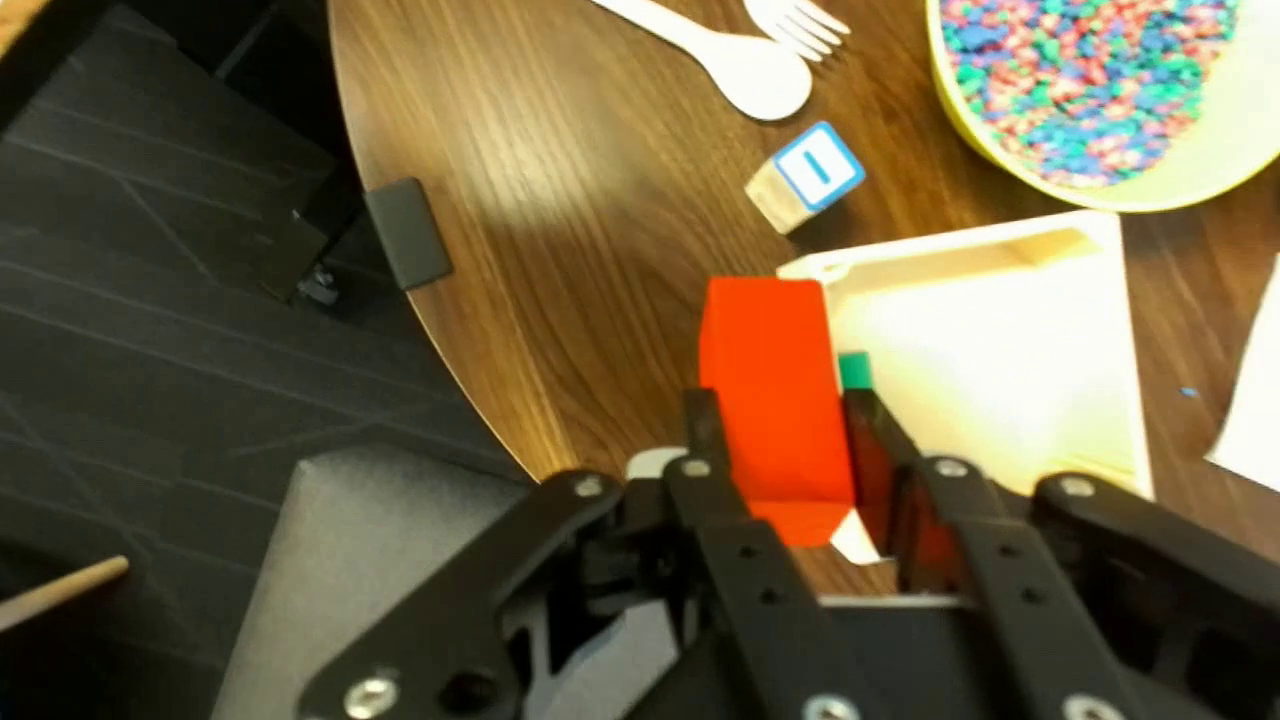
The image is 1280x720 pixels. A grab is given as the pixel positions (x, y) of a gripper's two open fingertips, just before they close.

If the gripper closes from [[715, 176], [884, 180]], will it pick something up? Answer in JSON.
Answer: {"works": true}

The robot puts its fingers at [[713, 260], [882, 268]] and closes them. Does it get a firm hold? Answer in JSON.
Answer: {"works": false, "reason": "misses"}

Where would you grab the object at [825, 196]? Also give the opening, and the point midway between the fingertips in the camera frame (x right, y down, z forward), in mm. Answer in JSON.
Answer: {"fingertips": [[738, 212], [860, 153]], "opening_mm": 62, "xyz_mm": [70, -82, 334]}

